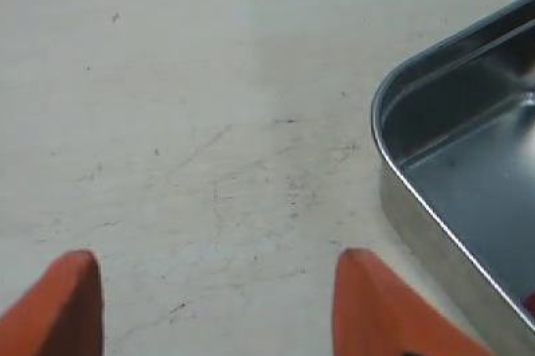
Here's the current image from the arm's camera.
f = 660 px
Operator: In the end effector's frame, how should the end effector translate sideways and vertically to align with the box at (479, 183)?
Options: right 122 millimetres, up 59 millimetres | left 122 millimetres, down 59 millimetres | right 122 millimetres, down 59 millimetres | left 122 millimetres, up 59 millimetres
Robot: right 122 millimetres, down 59 millimetres
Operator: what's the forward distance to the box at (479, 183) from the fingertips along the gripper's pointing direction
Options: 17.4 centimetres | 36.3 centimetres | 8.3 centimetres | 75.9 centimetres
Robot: 17.4 centimetres
